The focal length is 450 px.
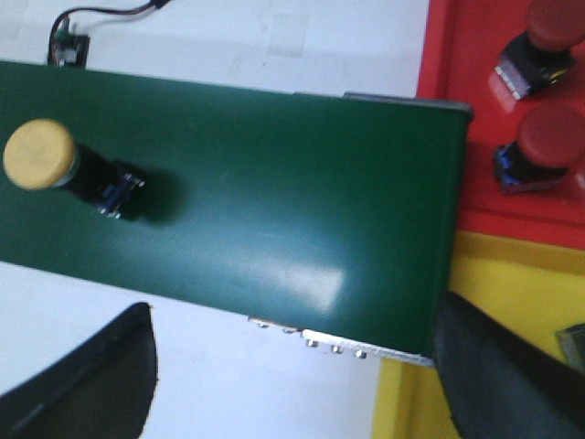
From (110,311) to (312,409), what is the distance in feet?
0.568

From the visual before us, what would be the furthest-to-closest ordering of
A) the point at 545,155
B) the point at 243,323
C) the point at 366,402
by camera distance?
the point at 243,323 → the point at 366,402 → the point at 545,155

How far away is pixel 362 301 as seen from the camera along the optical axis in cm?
26.1

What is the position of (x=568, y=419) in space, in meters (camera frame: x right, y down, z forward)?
(0.039, 0.029, 0.063)

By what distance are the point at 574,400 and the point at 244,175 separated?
23.7 cm

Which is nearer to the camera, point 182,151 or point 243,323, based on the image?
point 182,151

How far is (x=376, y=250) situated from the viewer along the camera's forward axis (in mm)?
265

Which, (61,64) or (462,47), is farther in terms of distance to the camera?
(61,64)

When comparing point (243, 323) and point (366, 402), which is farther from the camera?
point (243, 323)

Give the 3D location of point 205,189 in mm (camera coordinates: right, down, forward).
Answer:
(-54, -12, 290)

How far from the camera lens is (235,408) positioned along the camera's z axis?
0.327 m

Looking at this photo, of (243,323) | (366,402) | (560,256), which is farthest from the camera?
(243,323)

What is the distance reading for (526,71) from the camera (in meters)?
0.312

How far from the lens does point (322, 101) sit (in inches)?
11.42

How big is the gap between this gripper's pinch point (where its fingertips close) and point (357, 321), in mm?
150

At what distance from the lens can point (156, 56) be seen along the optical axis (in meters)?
0.401

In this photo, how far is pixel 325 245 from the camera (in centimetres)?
27.1

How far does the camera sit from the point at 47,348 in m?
0.359

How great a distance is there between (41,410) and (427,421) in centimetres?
29.0

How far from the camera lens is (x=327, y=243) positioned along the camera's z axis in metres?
0.271

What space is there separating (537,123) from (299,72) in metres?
0.188

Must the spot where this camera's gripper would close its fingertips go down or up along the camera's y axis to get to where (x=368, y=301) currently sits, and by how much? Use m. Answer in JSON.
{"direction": "down", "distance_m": 0.021}

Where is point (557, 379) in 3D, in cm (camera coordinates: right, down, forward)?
(4.4, 2.8, 7.4)

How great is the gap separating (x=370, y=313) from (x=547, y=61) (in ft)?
0.663

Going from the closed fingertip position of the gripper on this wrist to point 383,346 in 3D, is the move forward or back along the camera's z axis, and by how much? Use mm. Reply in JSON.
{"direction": "forward", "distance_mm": 137}

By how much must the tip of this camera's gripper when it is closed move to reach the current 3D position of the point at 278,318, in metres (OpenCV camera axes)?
(-0.009, 0.033, 0.149)

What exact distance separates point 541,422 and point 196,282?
0.231 meters
